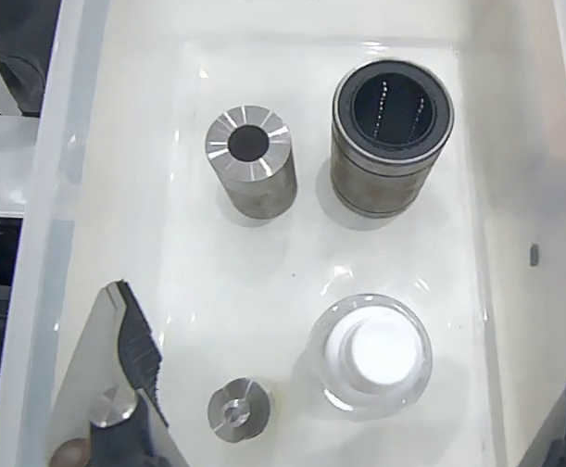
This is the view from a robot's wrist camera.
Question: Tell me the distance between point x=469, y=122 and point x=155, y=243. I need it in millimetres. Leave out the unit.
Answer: 190

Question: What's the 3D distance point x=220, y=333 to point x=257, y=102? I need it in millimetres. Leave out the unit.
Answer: 133

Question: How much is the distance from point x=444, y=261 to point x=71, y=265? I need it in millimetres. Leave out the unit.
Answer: 171

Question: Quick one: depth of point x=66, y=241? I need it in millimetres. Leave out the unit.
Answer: 164

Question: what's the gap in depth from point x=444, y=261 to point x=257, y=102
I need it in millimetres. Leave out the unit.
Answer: 38

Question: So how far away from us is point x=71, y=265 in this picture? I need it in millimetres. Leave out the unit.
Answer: 169

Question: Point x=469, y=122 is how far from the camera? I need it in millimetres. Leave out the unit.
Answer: 252

